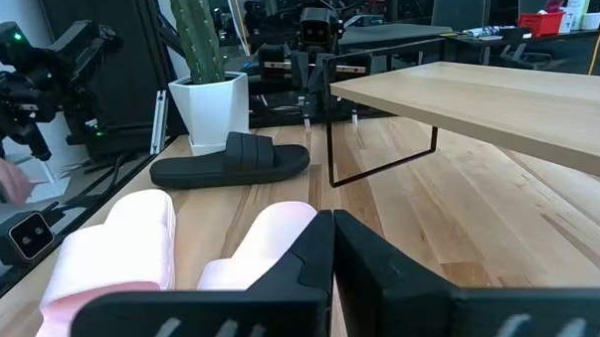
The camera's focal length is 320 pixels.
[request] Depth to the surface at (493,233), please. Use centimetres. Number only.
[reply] 34.0
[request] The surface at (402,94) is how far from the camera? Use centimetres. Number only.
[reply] 32.8
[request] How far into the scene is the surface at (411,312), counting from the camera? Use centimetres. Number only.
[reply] 4.6
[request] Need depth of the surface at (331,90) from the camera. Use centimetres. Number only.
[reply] 42.8
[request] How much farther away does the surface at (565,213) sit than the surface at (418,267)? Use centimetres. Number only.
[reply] 28.9
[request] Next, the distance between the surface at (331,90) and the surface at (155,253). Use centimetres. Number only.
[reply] 28.4
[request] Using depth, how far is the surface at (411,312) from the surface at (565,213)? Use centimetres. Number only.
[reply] 42.1
